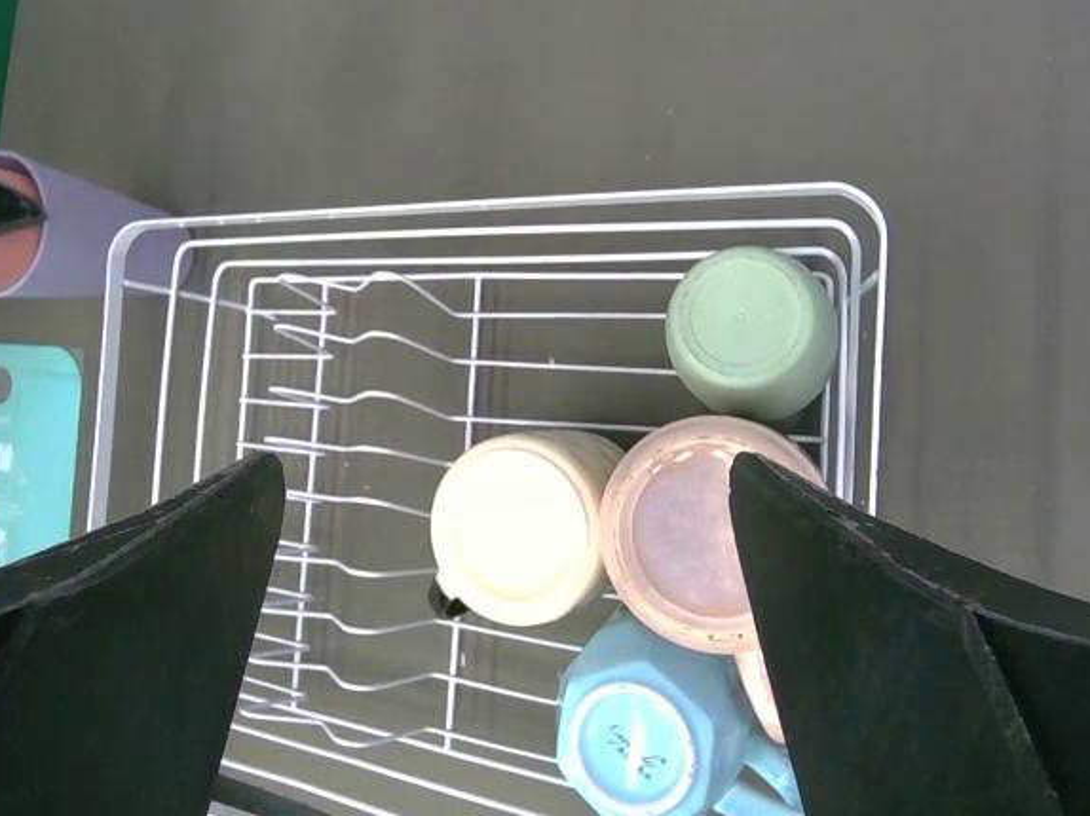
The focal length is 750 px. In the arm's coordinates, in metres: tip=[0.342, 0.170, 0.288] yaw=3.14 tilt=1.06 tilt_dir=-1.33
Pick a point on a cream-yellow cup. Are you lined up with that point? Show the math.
Cream-yellow cup: pixel (517, 526)
Where the gripper would land if lowered straight down: (653, 468)
Offset right in the image ≈ -0.066 m
Offset up in the image ≈ -0.025 m
Image right, in the arm's axes = (cos(yaw), sin(yaw)) = (cos(3.14), sin(3.14)) = (-1.000, 0.002)
Image up, in the arm's axes = (-sin(yaw), cos(yaw)) = (-0.002, -1.000)
Move = offset right × image right + offset up × image up = -0.066 × (-1.000, 0.002) + (-0.025) × (-0.002, -1.000) = (0.066, 0.025) m
Target = tip + move = (0.342, 0.170) + (0.066, 0.025) = (0.408, 0.195) m
Distance to move = √(0.066² + 0.025²) = 0.071 m
Lined up (within 0.02 m)? 0.071 ≥ 0.02, so no
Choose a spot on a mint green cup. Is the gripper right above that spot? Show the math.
Mint green cup: pixel (752, 327)
Where the gripper would land if lowered straight down: (653, 468)
Offset right in the image ≈ 0.037 m
Offset up in the image ≈ 0.051 m
Image right, in the arm's axes = (cos(yaw), sin(yaw)) = (cos(3.14), sin(3.14)) = (-1.000, 0.002)
Image up, in the arm's axes = (-sin(yaw), cos(yaw)) = (-0.002, -1.000)
Move = offset right × image right + offset up × image up = 0.037 × (-1.000, 0.002) + 0.051 × (-0.002, -1.000) = (-0.037, -0.051) m
Target = tip + move = (0.342, 0.170) + (-0.037, -0.051) = (0.305, 0.119) m
Distance to move = √((-0.037)² + (-0.051)²) = 0.063 m
Lined up (within 0.02 m)? 0.063 ≥ 0.02, so no
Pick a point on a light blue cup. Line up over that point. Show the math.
Light blue cup: pixel (648, 741)
Where the gripper would land if lowered straight down: (653, 468)
Offset right in the image ≈ -0.005 m
Offset up in the image ≈ -0.098 m
Image right, in the arm's axes = (cos(yaw), sin(yaw)) = (cos(3.14), sin(3.14)) = (-1.000, 0.002)
Image up, in the arm's axes = (-sin(yaw), cos(yaw)) = (-0.002, -1.000)
Move = offset right × image right + offset up × image up = -0.005 × (-1.000, 0.002) + (-0.098) × (-0.002, -1.000) = (0.005, 0.098) m
Target = tip + move = (0.342, 0.170) + (0.005, 0.098) = (0.347, 0.268) m
Distance to move = √(0.005² + 0.098²) = 0.098 m
Lined up before moving (within 0.02 m)? 0.098 ≥ 0.02, so no
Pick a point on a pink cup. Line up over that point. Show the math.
Pink cup: pixel (699, 530)
Where the gripper would land if lowered straight down: (653, 468)
Offset right in the image ≈ 0.016 m
Offset up in the image ≈ -0.022 m
Image right, in the arm's axes = (cos(yaw), sin(yaw)) = (cos(3.14), sin(3.14)) = (-1.000, 0.002)
Image up, in the arm's axes = (-sin(yaw), cos(yaw)) = (-0.002, -1.000)
Move = offset right × image right + offset up × image up = 0.016 × (-1.000, 0.002) + (-0.022) × (-0.002, -1.000) = (-0.016, 0.022) m
Target = tip + move = (0.342, 0.170) + (-0.016, 0.022) = (0.326, 0.192) m
Distance to move = √((-0.016)² + 0.022²) = 0.027 m
Lined up before moving (within 0.02 m)? 0.027 ≥ 0.02, so no
